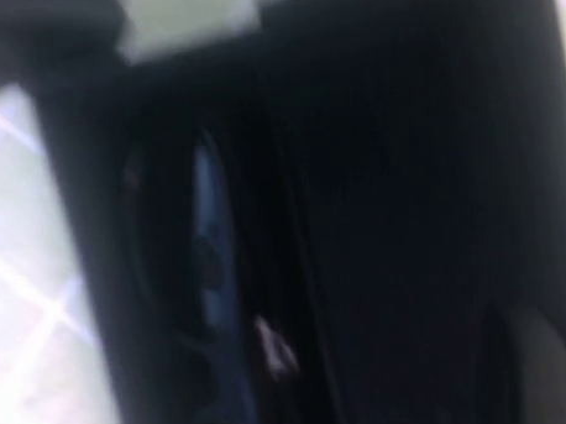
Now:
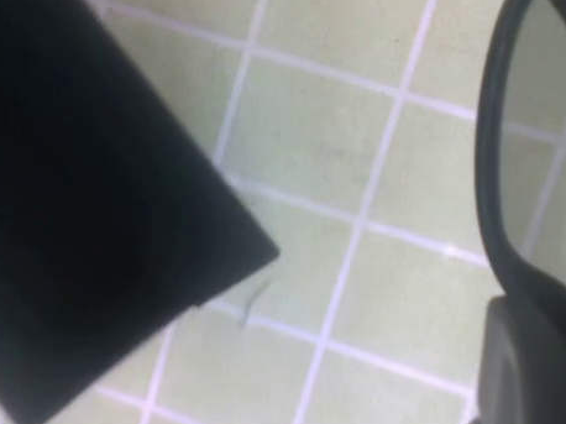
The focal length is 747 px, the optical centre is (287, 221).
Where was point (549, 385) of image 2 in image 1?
on the gripper
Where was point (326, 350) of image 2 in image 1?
out of view
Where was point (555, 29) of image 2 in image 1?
out of view
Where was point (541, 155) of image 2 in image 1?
out of view
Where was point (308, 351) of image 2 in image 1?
out of view
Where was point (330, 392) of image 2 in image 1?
out of view
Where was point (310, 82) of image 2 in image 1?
out of view
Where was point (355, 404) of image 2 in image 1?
out of view
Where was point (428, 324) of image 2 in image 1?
out of view
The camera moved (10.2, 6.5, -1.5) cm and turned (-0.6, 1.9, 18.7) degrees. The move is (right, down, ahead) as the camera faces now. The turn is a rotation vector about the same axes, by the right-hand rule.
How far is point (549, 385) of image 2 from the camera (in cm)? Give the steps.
Match in image 1: it moves with the camera, so can't triangulate
Depth by eye ~ 8.4 cm
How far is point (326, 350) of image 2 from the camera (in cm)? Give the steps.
Match in image 1: out of view, so can't triangulate
Depth by eye ~ 24.8 cm
